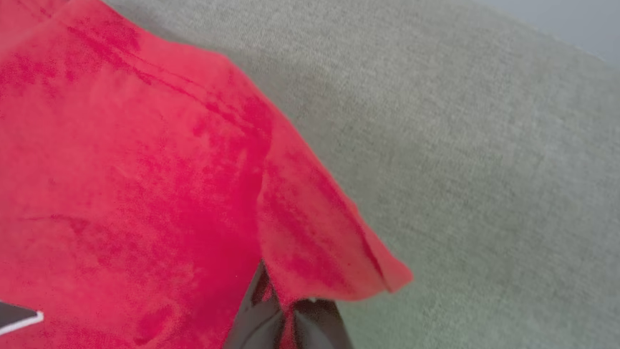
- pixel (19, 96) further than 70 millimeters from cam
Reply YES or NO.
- YES
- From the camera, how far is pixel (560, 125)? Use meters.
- 0.186 meters
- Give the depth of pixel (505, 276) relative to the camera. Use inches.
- 6.6 inches
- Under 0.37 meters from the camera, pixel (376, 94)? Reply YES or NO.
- YES
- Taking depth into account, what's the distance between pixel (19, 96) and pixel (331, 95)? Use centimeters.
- 16.0 centimeters
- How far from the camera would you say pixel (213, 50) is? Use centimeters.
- 18.6 centimeters
